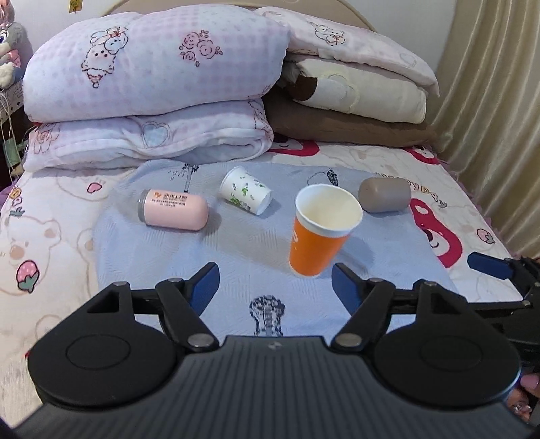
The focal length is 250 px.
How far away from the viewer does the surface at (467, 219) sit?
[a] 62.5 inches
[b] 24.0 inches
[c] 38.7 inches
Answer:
[b]
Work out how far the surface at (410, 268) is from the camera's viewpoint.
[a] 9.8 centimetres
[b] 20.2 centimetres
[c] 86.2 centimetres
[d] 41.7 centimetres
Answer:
[d]
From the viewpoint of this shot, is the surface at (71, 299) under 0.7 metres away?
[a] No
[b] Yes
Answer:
[b]
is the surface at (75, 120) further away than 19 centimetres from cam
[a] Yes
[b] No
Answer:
[a]
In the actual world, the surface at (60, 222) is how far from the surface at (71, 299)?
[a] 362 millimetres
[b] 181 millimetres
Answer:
[b]
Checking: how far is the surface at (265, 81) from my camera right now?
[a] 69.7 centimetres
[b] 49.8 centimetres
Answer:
[b]
